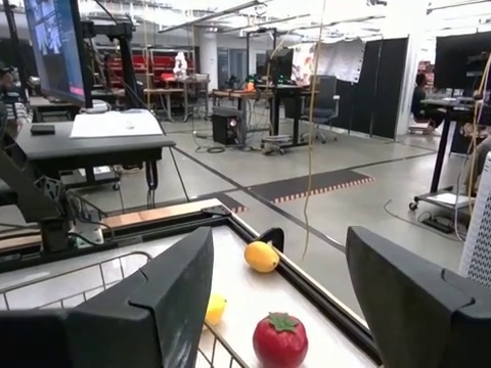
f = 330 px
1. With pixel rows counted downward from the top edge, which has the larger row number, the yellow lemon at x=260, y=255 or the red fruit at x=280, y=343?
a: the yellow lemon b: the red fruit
b
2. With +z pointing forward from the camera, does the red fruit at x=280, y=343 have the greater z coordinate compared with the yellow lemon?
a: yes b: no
b
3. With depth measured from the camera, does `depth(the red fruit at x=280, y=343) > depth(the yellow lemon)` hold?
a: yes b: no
b
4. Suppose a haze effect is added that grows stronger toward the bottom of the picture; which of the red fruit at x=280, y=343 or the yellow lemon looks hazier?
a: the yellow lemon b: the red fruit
b
